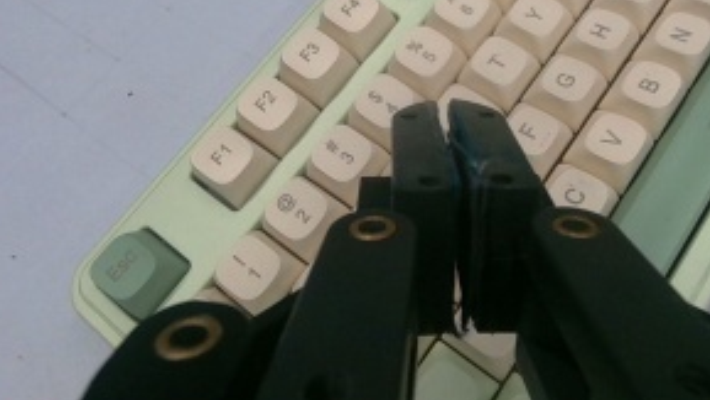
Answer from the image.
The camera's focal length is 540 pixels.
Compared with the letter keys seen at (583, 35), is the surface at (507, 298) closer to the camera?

Yes

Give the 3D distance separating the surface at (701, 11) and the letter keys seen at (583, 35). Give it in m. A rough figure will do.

Approx. 0.03 m

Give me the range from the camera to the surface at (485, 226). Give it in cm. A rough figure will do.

Approx. 8 cm

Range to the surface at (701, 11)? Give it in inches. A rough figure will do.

Approx. 5 in

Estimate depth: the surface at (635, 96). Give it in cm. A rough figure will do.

Approx. 13 cm

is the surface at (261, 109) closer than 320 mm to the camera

Yes

